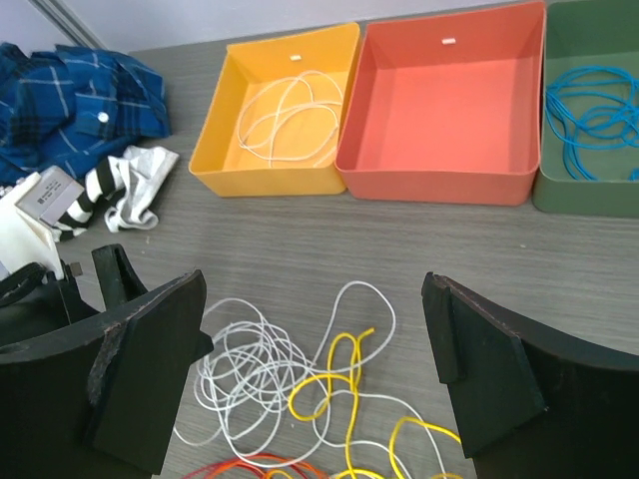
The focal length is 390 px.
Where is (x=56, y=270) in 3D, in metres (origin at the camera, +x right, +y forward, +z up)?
(-0.164, 0.240, -0.020)

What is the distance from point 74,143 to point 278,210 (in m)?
0.32

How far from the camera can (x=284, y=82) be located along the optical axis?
546 mm

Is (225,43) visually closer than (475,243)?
No

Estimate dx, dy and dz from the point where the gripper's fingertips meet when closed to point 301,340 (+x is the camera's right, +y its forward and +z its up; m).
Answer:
(-0.017, 0.236, -0.082)

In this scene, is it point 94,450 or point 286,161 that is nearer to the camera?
point 94,450

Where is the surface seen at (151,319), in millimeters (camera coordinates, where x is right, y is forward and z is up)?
(-46, 104, -22)

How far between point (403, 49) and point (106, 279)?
40.5 centimetres

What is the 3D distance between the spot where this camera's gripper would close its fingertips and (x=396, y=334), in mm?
231

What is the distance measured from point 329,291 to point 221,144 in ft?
0.82

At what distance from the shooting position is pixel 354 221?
421 millimetres

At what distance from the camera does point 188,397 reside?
0.40 m

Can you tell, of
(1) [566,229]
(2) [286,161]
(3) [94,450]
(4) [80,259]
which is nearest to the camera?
(3) [94,450]

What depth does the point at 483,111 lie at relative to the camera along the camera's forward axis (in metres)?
0.42

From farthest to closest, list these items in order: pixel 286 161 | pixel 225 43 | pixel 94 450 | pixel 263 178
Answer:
pixel 225 43 → pixel 286 161 → pixel 263 178 → pixel 94 450

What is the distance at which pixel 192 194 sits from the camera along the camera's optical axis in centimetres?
51.7

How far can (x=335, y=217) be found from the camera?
1.413ft

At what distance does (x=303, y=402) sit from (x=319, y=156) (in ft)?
0.90

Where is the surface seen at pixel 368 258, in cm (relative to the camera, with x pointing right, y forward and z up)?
(4.9, 39.8, -2.0)

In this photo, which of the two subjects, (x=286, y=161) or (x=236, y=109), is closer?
(x=286, y=161)

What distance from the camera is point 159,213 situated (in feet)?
1.72

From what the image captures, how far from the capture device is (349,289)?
391 millimetres

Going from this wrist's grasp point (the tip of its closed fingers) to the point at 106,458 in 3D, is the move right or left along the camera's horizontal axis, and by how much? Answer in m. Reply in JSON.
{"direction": "left", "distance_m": 0.045}

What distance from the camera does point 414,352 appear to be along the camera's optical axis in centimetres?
34.6

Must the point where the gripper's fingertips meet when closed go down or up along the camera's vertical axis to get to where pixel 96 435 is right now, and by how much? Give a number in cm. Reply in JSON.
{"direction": "down", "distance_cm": 2.3}

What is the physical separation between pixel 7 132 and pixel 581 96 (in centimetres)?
66.5

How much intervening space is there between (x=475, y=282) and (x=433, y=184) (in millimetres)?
98
